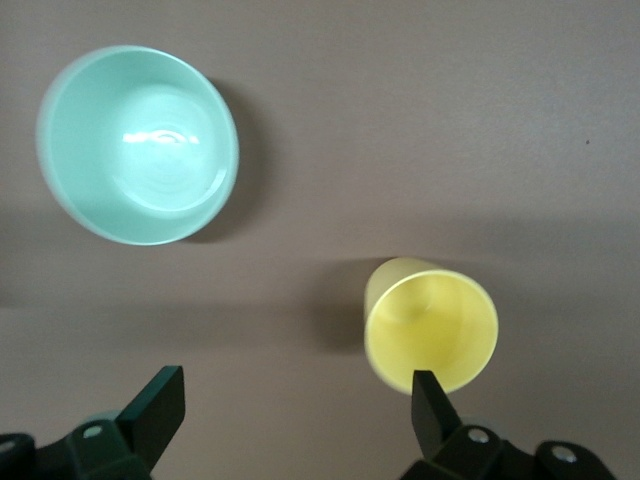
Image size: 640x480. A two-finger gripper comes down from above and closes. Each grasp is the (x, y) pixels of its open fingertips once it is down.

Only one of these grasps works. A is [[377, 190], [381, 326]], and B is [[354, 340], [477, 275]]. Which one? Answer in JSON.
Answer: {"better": "B", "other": "finger_hits_object"}

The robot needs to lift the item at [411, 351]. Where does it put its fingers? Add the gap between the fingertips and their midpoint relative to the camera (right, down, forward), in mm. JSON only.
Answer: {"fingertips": [[362, 353], [478, 277]], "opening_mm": 90, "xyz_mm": [63, 47, 253]}

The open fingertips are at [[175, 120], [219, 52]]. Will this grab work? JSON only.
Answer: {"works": true}

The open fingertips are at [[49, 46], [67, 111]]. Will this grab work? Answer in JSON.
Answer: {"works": false, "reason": "finger_hits_object"}

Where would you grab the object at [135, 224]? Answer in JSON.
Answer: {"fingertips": [[151, 252], [154, 201]]}

